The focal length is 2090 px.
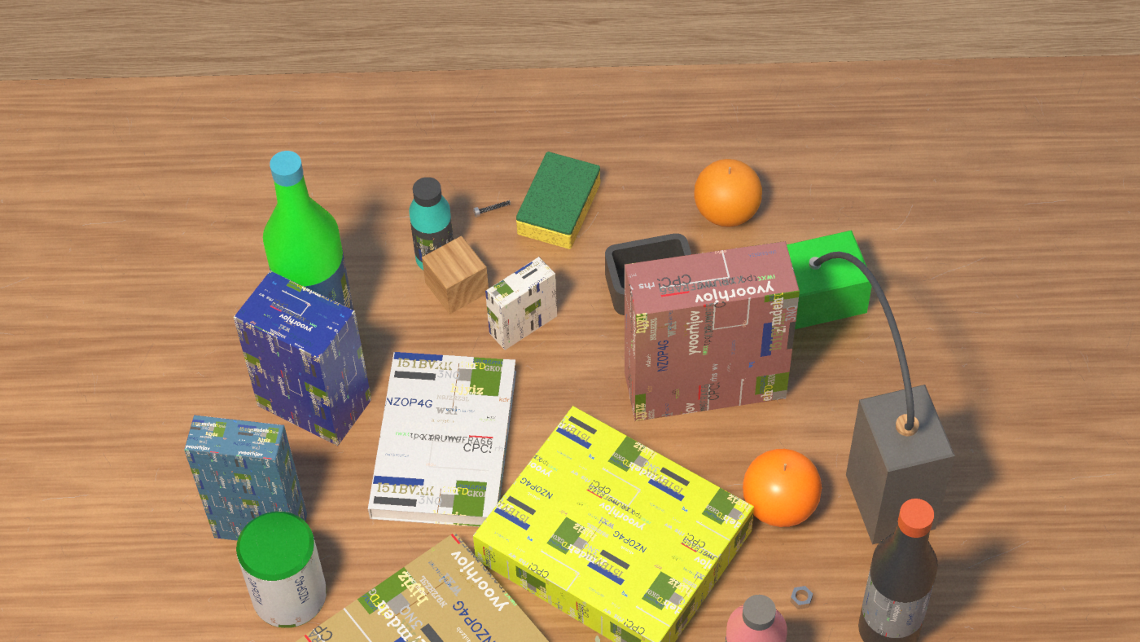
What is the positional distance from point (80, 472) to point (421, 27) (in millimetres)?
1442

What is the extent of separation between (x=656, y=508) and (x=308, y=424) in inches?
14.93

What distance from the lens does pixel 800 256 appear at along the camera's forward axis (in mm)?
2214

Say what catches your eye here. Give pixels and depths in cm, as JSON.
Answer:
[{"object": "nut", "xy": [801, 591], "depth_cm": 206.0}]

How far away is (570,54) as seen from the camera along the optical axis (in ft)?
11.108

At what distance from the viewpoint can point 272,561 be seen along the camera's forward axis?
77.67 inches

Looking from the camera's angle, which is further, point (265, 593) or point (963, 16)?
point (963, 16)

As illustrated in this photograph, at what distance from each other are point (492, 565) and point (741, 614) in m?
0.281

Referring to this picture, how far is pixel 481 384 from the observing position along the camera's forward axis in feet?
7.159

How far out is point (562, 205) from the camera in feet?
7.537

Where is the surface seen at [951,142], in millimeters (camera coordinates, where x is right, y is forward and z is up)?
(433, 2377, 202)

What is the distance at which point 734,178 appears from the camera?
2.268 m

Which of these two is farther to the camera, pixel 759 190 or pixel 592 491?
pixel 759 190

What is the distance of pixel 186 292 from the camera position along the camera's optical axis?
228.2 cm

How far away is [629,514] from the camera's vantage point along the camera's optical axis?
205.8 cm

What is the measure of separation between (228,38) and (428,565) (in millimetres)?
1586

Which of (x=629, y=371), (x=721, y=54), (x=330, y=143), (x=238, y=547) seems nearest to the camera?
(x=238, y=547)

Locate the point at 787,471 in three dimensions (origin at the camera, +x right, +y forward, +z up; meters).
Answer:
(0.214, 2.060, -0.148)
